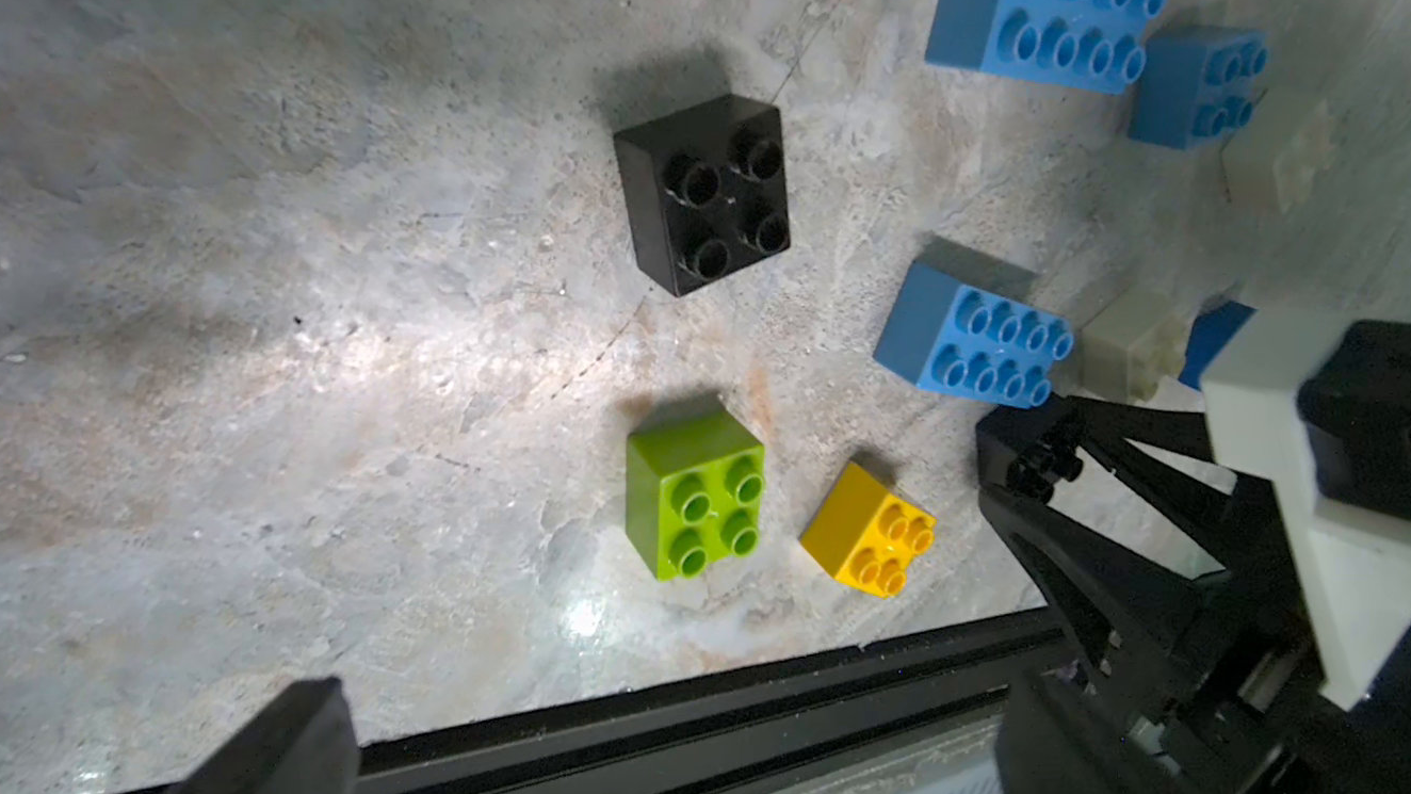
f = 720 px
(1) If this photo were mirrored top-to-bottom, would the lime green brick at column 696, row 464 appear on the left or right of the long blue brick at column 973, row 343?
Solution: left
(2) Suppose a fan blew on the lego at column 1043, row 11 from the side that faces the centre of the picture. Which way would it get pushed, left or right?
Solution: right
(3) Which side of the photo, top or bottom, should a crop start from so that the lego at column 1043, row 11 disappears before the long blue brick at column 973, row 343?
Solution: top
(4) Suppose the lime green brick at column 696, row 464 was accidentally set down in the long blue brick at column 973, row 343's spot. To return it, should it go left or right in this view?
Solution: left
